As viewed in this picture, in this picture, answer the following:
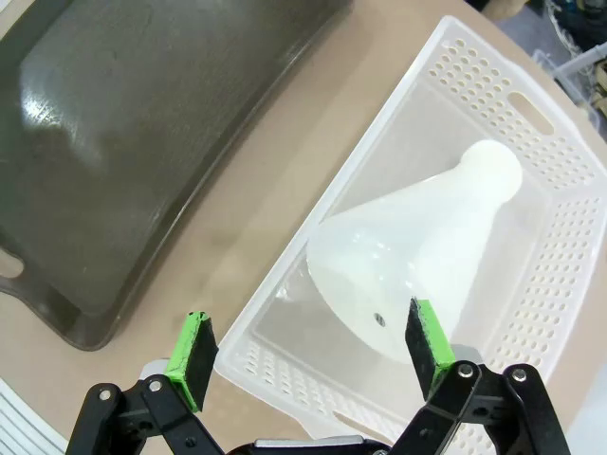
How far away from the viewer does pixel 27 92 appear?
0.713ft

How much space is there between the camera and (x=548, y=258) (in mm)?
259

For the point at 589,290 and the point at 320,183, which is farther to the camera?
the point at 589,290

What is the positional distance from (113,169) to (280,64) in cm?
15.2

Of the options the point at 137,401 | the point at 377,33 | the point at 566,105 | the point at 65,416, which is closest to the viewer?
the point at 137,401

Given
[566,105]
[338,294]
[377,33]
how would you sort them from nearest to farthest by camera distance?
[338,294] → [377,33] → [566,105]

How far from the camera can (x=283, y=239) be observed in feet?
0.81

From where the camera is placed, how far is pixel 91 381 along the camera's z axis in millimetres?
214

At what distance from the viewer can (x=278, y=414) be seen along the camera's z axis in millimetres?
234

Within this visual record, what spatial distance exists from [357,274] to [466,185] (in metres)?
0.10

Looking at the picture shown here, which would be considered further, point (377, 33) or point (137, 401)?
point (377, 33)

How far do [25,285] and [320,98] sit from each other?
0.913ft

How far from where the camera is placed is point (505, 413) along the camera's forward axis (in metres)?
0.08

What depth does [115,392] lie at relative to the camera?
0.268ft

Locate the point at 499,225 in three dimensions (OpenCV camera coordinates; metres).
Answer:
(0.176, -0.009, 0.275)

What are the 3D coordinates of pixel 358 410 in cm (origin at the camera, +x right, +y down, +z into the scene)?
(4.0, 12.9, 22.7)

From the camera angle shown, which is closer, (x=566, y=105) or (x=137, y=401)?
(x=137, y=401)

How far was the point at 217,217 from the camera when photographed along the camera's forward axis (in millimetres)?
240

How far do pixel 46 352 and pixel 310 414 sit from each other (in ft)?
0.70

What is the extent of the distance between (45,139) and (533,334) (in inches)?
17.08

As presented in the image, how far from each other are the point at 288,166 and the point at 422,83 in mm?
147

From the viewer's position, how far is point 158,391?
0.09 metres

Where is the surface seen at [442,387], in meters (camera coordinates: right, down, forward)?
(0.037, 0.041, 0.082)
